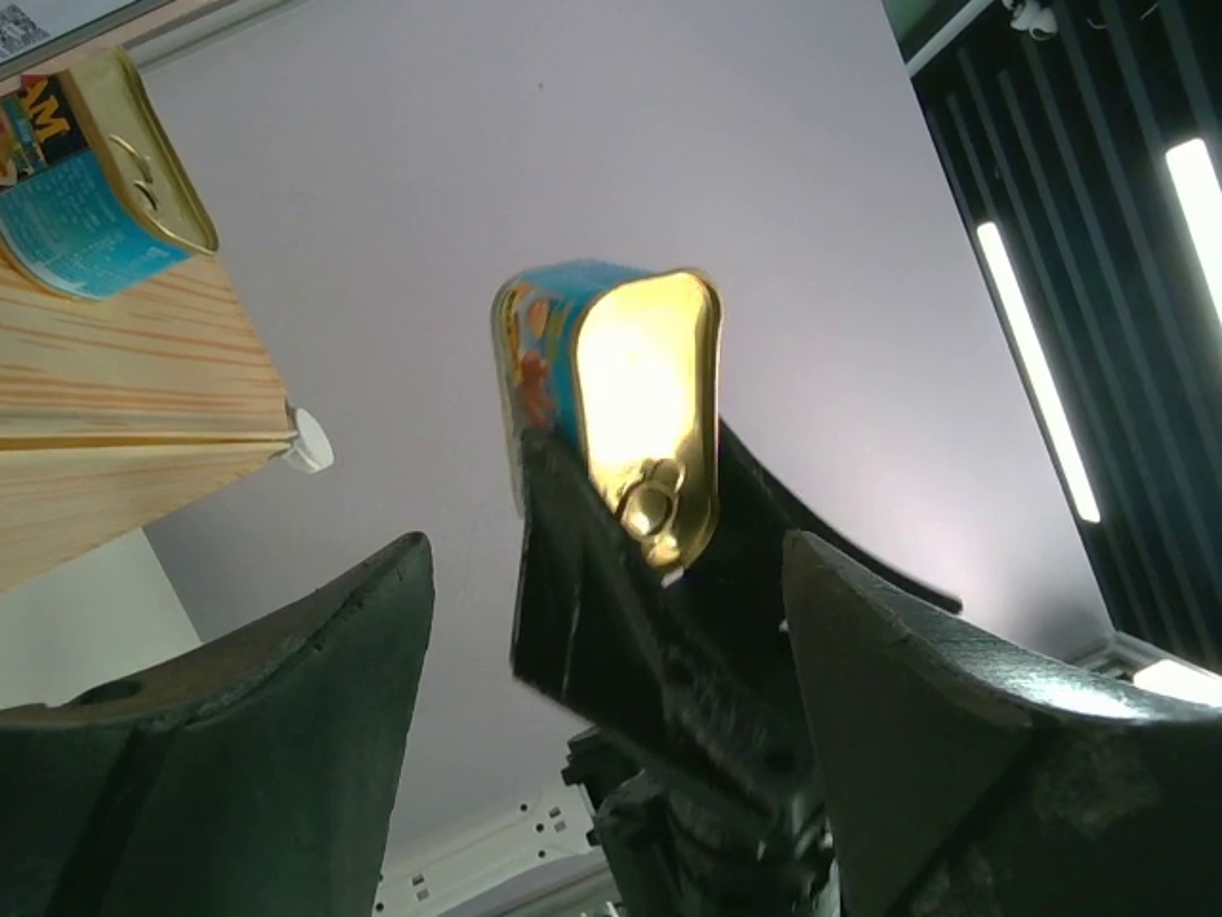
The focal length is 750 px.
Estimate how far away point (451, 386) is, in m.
0.81
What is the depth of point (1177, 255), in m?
1.94
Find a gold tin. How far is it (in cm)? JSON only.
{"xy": [604, 344], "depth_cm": 20.2}
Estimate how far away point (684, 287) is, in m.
0.21
